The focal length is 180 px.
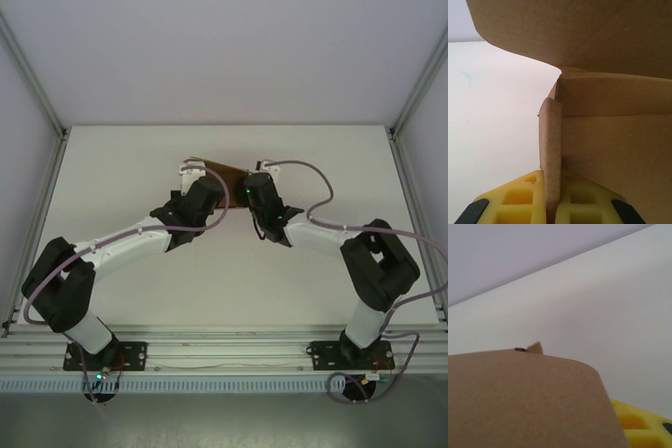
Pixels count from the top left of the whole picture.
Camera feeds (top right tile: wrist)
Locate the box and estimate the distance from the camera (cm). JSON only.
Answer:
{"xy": [626, 144], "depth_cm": 14.1}

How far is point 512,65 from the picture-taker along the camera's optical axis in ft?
1.301

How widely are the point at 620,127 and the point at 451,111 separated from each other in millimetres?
313

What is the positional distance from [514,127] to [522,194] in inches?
9.70

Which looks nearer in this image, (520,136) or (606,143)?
(606,143)

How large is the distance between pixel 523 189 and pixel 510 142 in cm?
23.2

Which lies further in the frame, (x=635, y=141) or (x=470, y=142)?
(x=470, y=142)

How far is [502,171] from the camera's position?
0.263m

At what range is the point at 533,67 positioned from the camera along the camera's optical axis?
38.7 cm

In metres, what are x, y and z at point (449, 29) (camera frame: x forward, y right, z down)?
(0.458, -0.289, -0.214)

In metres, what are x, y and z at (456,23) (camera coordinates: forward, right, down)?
(0.444, -0.262, -0.222)

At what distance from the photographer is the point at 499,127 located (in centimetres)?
30.7

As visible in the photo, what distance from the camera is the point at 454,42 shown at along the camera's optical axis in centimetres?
46.5

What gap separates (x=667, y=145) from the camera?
14.7 cm

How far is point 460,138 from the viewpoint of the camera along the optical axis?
0.298 meters

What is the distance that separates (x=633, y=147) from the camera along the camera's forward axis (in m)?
0.142

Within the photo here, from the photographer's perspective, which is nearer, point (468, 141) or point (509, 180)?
point (509, 180)

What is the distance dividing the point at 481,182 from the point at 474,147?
6.0 cm
